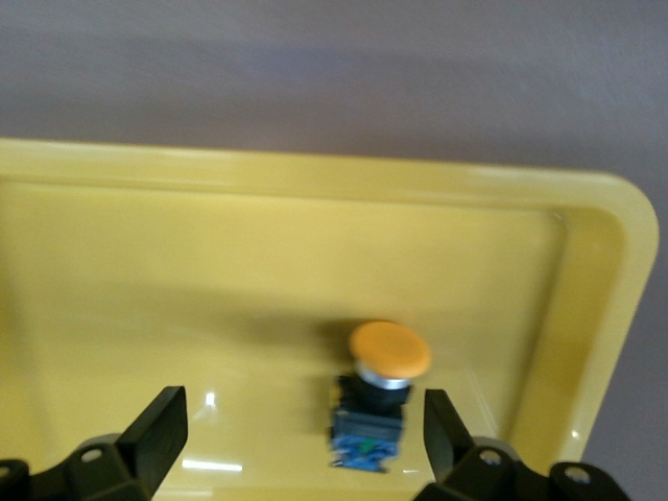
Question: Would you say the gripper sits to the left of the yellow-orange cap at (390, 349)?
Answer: Yes.

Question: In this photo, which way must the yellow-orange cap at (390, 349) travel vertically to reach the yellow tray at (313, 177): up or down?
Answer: up

